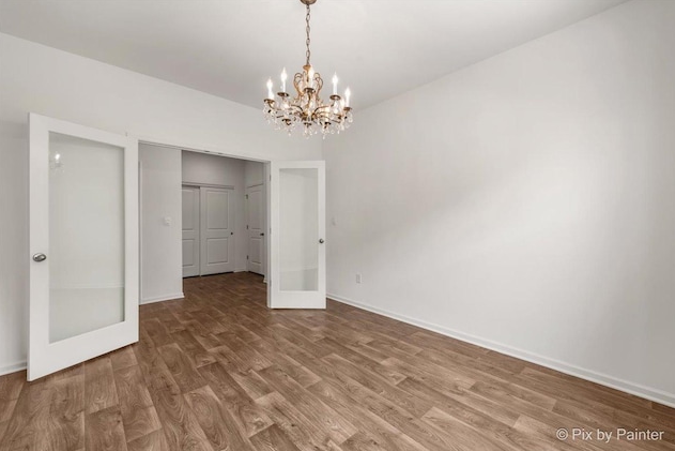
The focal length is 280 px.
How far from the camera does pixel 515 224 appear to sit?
2620 millimetres

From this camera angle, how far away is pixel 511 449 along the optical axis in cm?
154

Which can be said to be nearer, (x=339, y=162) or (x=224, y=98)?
(x=224, y=98)

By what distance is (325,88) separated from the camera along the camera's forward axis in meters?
3.45

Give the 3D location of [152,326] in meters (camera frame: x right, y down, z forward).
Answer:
(-2.19, 1.19, 3.30)

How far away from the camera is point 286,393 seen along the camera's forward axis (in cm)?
202

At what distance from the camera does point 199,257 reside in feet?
20.5

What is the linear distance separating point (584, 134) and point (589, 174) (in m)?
0.32

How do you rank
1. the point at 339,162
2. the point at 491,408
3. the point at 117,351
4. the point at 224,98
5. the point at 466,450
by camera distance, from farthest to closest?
the point at 339,162
the point at 224,98
the point at 117,351
the point at 491,408
the point at 466,450

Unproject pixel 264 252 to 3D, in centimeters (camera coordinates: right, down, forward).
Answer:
(-163, 60, 626)

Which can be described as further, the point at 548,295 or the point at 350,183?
the point at 350,183

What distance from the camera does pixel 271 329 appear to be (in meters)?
3.21

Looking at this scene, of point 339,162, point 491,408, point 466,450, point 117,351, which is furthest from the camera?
point 339,162

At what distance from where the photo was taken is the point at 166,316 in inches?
143

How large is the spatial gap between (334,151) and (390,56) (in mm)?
1912

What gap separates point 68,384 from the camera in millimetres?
2138

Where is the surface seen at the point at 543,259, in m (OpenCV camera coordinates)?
(1.83, 0.30, 2.47)

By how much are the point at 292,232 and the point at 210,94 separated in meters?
2.11

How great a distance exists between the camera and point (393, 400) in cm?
196

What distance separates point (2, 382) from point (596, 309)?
4.68m

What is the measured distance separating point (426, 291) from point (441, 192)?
118 centimetres

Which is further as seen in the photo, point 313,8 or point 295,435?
point 313,8

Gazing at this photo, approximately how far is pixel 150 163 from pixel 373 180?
138 inches
